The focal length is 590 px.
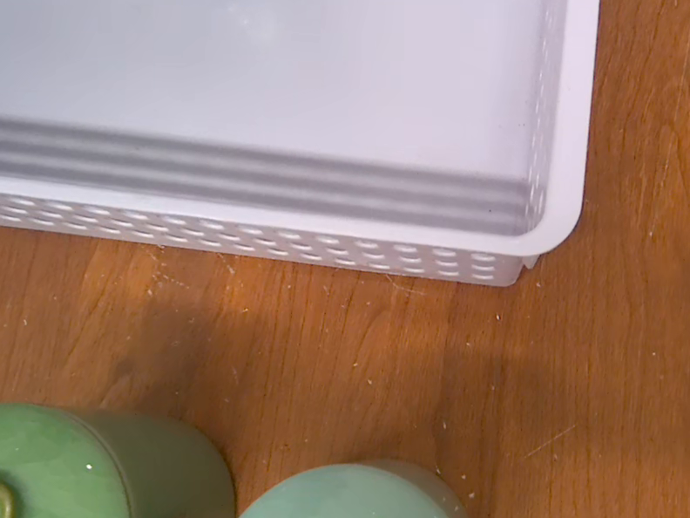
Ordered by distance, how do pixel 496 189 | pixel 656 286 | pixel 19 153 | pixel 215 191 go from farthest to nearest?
1. pixel 19 153
2. pixel 215 191
3. pixel 496 189
4. pixel 656 286

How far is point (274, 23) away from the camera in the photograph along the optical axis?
31.6 cm

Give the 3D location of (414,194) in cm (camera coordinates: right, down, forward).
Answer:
(3.4, -2.7, 27.7)

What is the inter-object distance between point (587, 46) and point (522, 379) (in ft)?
0.42

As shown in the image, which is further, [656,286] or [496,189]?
[496,189]

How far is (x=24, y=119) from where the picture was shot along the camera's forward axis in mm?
329

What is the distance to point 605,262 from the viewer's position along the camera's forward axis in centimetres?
25.0

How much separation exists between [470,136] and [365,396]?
0.402ft

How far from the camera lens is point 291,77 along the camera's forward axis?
30.6cm

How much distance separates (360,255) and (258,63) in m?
0.12

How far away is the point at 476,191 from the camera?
0.27 m

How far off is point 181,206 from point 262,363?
0.09 metres

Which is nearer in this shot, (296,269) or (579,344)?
(579,344)

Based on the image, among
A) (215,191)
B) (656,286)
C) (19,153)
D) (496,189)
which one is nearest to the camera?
(656,286)

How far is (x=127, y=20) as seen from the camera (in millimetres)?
332

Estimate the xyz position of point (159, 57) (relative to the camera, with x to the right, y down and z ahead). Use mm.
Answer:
(-82, -87, 323)

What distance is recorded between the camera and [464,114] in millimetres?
282

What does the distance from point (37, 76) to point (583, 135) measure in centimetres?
26.6

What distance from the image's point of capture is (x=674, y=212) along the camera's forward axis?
0.25 m

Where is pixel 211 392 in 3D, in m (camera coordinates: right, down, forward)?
(-0.055, 0.056, 0.276)

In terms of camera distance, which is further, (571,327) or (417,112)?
(417,112)

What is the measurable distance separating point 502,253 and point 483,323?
0.08 m

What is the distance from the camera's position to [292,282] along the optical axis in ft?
0.92
